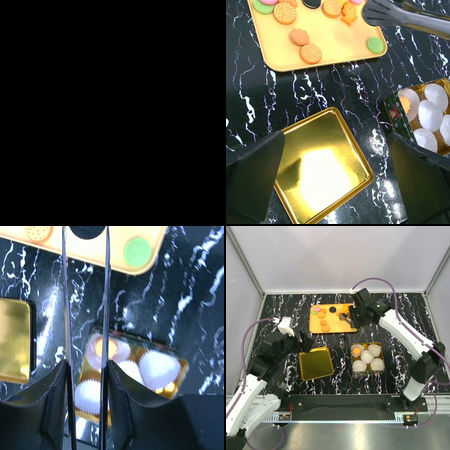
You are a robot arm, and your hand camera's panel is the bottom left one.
<question>What's the grasp width for the green cookie at 136,251?
[A] 8 cm
[B] 4 cm</question>
<answer>[B]</answer>
<question>How far does the green cookie at 136,251 lie from the point of view of this shot?
[A] 19 cm
[B] 30 cm
[C] 8 cm
[D] 13 cm</question>
<answer>[B]</answer>
